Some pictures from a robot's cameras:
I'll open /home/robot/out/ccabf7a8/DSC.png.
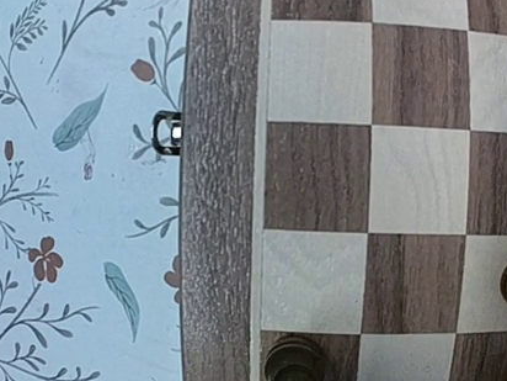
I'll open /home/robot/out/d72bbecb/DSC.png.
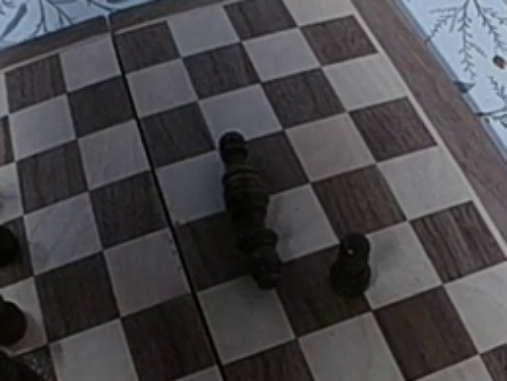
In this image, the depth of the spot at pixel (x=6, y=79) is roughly 32.1 cm.
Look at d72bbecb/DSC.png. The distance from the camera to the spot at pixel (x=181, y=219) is 26.5 cm.
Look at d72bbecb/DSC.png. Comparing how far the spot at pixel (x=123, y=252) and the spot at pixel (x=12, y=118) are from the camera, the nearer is the spot at pixel (x=123, y=252).
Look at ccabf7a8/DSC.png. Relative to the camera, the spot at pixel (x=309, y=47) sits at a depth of 11.6 cm.
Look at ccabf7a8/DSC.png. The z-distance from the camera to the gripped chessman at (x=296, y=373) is 10.3 cm.
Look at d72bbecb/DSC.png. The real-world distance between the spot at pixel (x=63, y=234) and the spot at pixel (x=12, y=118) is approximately 7.5 cm.
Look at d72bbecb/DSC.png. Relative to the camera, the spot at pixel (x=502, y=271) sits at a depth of 24.5 cm.
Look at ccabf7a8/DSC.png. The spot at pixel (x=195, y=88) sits 12.1 cm from the camera.
